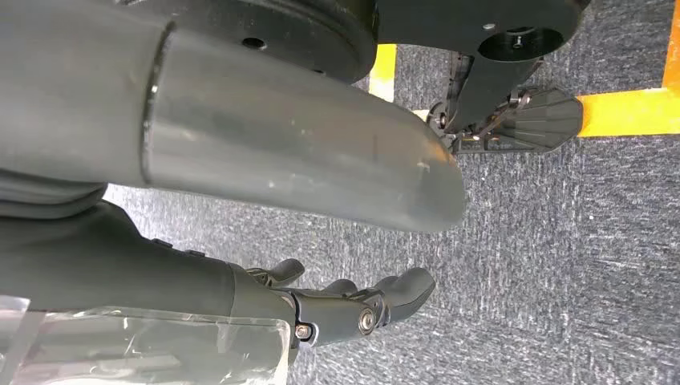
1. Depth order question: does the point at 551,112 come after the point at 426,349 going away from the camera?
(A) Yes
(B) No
B
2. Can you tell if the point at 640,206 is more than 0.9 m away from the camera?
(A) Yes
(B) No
B
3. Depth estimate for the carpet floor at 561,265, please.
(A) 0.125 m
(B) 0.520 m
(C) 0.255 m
B
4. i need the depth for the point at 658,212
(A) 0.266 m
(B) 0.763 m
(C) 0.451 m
C
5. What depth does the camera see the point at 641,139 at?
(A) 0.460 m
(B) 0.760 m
A
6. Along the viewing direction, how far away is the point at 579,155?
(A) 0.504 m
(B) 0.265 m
A
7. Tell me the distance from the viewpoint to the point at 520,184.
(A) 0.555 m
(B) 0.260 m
A
